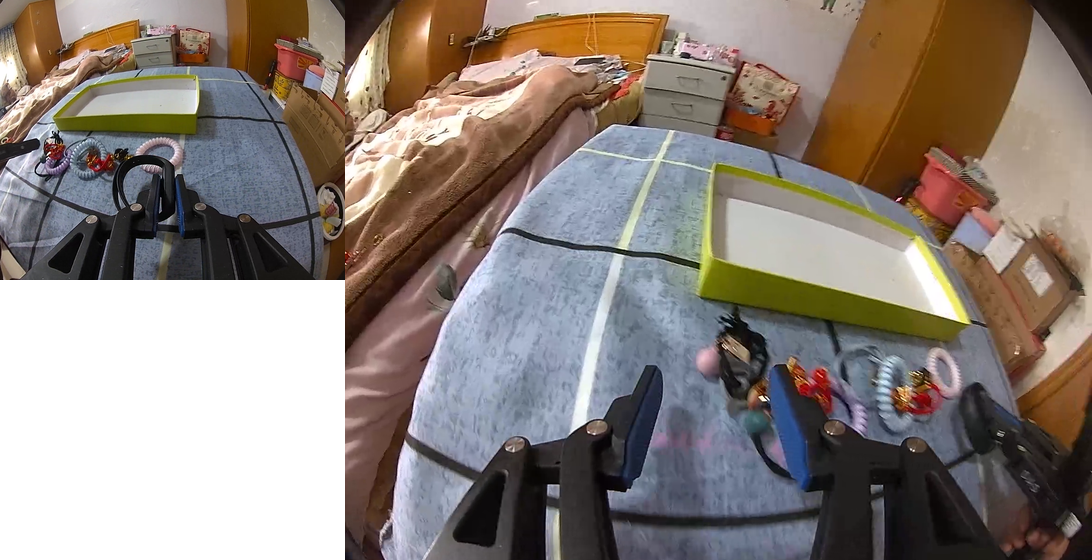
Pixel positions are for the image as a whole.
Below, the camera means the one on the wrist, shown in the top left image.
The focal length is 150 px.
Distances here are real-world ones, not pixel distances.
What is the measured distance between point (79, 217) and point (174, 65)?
4.977ft

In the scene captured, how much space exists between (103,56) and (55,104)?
0.951 m

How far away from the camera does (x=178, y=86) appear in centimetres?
29.6

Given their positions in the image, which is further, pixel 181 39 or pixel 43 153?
pixel 181 39

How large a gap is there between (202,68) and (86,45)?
2.061m

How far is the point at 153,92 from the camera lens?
0.979 feet

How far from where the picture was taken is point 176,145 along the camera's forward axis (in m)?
0.177

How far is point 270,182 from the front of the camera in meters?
0.130

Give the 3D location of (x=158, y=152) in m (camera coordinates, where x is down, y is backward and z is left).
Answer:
(0.015, -0.178, 0.017)

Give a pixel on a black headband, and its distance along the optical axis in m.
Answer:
(141, 171), 0.160 m

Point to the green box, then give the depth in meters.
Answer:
(125,124), 0.198 meters

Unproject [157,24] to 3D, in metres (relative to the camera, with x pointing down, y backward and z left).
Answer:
(-1.413, -1.349, 0.161)

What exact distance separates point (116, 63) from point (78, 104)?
1064mm

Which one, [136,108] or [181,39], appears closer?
[136,108]

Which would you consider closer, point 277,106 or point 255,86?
point 255,86

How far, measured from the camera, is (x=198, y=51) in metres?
1.402

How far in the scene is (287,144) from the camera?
0.540ft

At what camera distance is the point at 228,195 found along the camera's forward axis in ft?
0.421

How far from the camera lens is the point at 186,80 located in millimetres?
287
